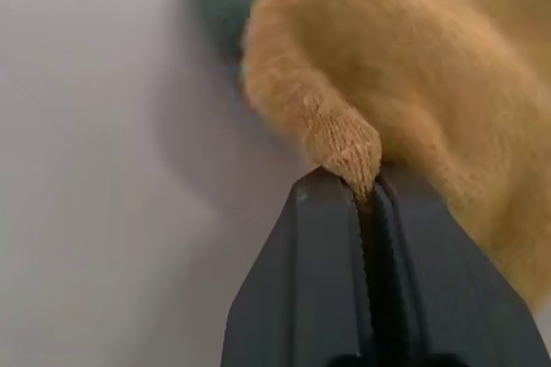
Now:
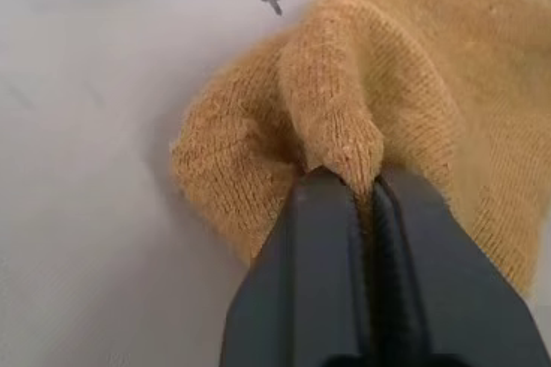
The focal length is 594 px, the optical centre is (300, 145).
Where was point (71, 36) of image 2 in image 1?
hidden
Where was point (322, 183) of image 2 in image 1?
on the gripper
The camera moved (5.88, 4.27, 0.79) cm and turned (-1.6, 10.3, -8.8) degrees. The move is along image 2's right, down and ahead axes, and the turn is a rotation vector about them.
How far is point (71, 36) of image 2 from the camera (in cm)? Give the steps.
Same point in image 1: hidden, so can't triangulate
Depth by eye: about 13.0 cm
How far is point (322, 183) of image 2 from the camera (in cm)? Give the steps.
Same point in image 1: it moves with the camera, so can't triangulate
Depth by eye: about 8.3 cm
